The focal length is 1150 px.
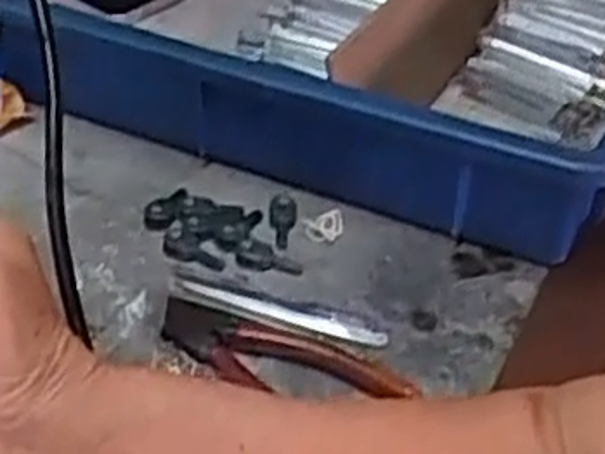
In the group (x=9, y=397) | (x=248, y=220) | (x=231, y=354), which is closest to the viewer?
(x=9, y=397)

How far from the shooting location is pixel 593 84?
2.174ft

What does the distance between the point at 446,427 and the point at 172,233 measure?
8.76 inches

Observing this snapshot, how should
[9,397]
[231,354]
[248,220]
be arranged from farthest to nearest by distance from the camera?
[248,220], [231,354], [9,397]

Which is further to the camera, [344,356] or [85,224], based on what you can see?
[85,224]

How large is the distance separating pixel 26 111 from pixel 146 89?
0.090m

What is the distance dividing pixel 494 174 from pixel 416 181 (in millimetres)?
40

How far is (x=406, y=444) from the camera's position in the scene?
39.4 centimetres

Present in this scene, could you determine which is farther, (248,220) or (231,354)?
(248,220)

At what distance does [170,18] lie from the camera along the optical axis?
2.410ft

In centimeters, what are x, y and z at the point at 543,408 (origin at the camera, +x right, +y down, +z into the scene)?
(8.3, 6.2, 40.6)

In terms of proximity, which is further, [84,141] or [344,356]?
[84,141]

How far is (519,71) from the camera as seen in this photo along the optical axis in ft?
2.264

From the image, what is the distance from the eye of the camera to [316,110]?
0.559m

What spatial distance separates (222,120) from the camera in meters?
0.599

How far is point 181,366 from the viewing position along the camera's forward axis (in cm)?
50.8

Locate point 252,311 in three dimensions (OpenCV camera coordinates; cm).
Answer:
(-2.3, 3.9, 53.9)

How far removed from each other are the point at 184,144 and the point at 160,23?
13.4 cm

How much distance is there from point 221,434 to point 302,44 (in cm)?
33.3

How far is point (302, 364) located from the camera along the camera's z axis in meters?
0.516

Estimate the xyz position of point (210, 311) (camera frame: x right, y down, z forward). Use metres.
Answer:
(-0.043, 0.039, 0.534)

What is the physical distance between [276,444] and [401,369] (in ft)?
0.438

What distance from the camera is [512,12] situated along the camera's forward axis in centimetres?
68.4
